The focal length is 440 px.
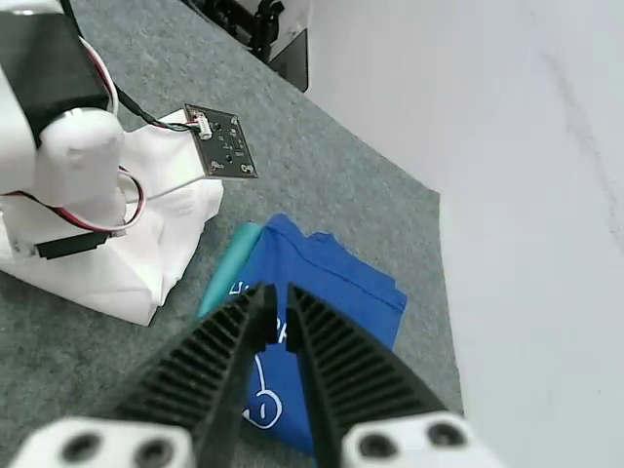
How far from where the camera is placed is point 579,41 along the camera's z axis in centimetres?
66.2

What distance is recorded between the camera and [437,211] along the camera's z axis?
0.714 meters

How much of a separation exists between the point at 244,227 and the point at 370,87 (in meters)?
0.799

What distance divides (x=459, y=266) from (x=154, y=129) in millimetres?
549

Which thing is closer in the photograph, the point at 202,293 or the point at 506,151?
the point at 202,293

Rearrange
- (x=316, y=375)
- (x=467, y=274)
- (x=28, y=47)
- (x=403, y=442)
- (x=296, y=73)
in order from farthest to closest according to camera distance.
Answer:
(x=296, y=73)
(x=467, y=274)
(x=28, y=47)
(x=316, y=375)
(x=403, y=442)

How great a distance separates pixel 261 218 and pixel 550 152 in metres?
0.438

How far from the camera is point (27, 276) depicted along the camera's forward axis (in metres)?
0.276

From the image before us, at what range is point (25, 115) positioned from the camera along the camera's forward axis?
0.422 ft

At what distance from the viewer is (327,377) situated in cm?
9.3

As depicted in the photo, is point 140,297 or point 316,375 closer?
point 316,375

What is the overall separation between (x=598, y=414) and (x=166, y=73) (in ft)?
1.818

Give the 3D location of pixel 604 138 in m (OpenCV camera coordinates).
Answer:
(0.384, -0.115, 0.572)

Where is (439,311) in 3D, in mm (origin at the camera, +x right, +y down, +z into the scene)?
(181, 113, 604)

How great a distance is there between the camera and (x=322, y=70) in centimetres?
134.0

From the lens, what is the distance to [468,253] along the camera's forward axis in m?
0.656

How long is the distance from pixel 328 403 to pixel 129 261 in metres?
0.262

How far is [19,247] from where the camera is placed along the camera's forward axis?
0.632 feet

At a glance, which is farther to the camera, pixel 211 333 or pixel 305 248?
pixel 305 248

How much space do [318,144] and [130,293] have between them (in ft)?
1.072

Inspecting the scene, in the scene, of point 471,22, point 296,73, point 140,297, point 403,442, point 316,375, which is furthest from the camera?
point 296,73

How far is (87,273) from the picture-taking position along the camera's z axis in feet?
0.960

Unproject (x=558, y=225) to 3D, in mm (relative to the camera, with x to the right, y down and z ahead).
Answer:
(322, -4, 571)
